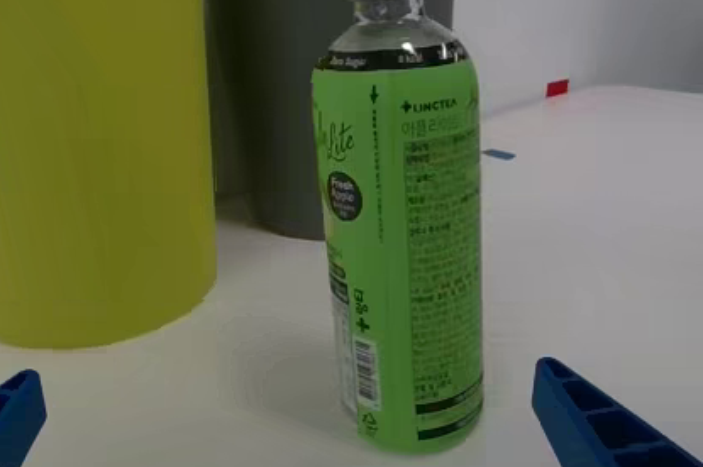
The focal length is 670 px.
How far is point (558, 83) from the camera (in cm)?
82.7
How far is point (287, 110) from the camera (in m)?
0.47
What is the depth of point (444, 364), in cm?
26.2
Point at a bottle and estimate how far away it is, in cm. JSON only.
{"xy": [397, 117], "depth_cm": 22.7}
